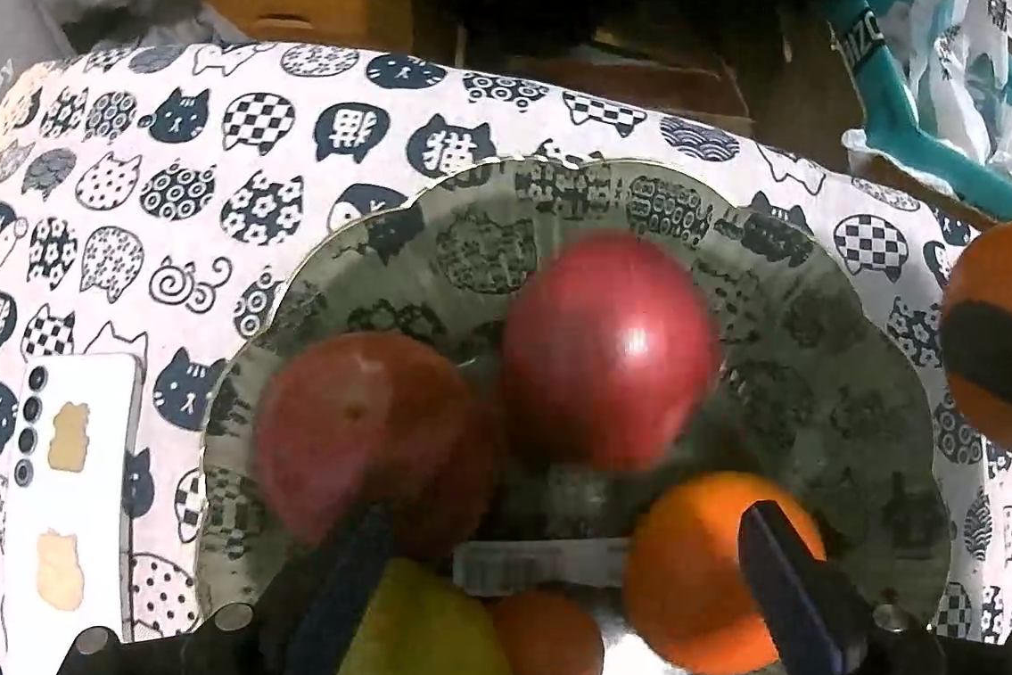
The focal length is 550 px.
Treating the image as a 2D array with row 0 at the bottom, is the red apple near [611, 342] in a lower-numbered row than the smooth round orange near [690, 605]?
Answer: No.
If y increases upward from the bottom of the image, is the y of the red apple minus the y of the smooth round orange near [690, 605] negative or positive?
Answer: Positive.
